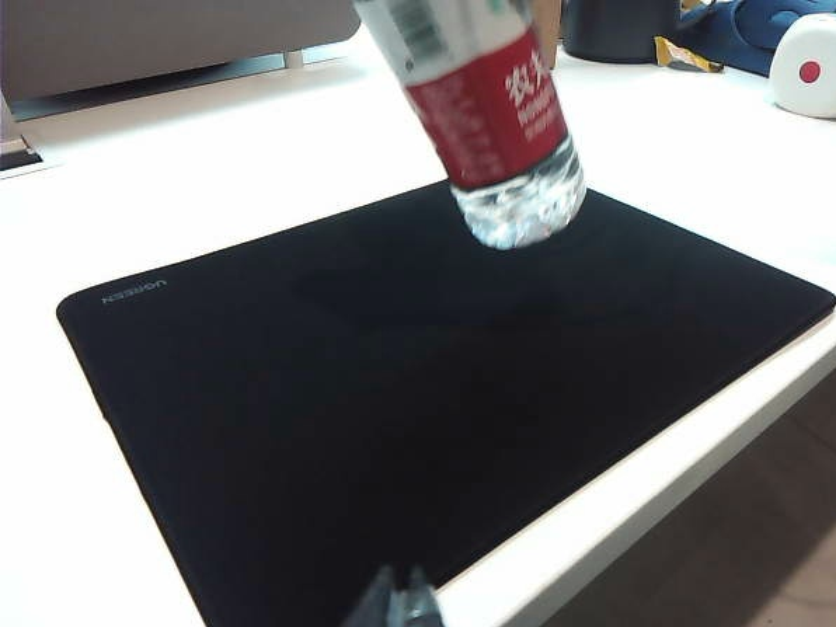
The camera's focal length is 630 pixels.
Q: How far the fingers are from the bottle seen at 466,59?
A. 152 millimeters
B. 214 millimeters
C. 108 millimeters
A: B.
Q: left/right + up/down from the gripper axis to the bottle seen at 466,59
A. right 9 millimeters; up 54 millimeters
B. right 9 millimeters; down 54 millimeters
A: A.
